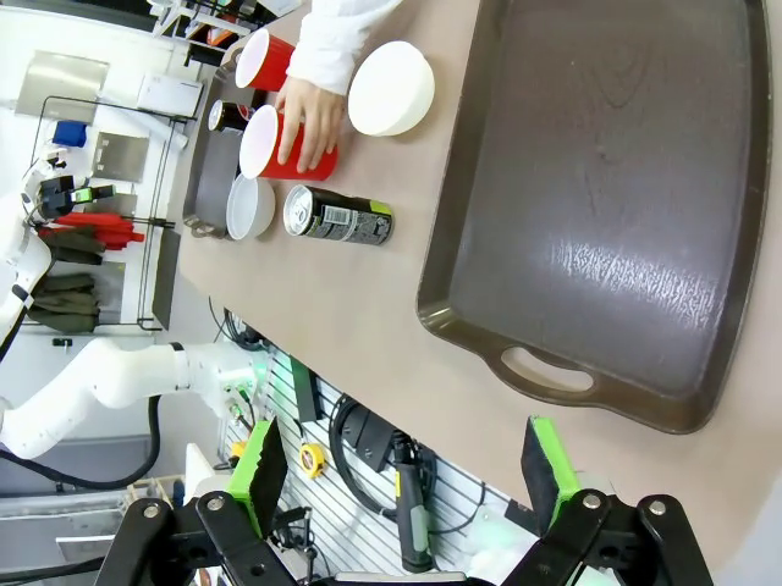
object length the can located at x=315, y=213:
12.2 cm
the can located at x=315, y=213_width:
4.6 cm
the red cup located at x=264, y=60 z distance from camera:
55.0 cm
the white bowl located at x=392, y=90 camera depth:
43.7 cm
